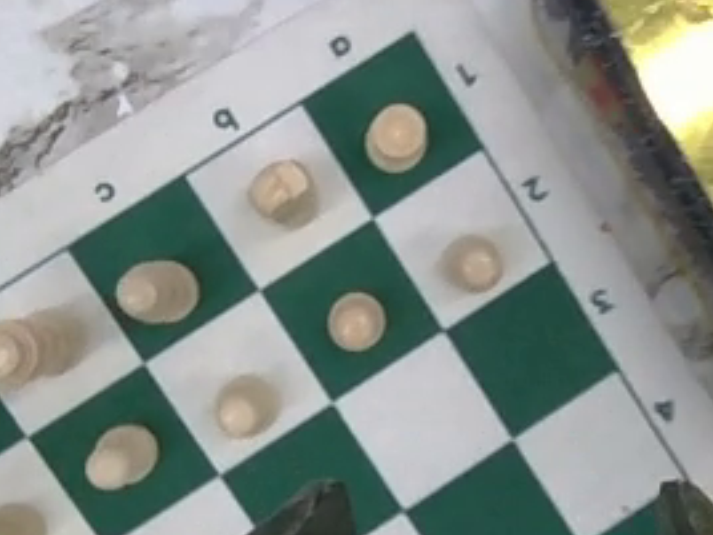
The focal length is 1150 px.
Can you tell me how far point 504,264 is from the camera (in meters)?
0.33

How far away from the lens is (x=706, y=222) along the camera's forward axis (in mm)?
278

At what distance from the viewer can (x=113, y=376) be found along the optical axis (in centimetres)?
33.0

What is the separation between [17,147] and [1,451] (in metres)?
0.08

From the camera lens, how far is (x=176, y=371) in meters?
0.33

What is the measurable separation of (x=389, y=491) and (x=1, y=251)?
0.12m

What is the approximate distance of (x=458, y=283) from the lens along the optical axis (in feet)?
1.07

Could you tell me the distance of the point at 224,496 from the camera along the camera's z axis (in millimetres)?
329

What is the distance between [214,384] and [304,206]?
0.06 m

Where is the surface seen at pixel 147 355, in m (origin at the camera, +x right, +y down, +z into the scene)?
(-0.055, 0.025, 0.330)

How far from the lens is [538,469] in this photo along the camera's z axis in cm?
32.7

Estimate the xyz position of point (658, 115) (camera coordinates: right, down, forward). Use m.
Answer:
(0.073, -0.036, 0.272)

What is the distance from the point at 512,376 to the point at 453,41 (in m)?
0.10

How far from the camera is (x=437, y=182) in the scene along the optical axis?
328 mm

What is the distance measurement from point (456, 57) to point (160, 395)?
0.407 feet

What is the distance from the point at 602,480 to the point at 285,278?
107 millimetres

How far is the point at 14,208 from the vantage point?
1.083 feet

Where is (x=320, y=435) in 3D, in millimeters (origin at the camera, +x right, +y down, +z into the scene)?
(-9, 47, 329)
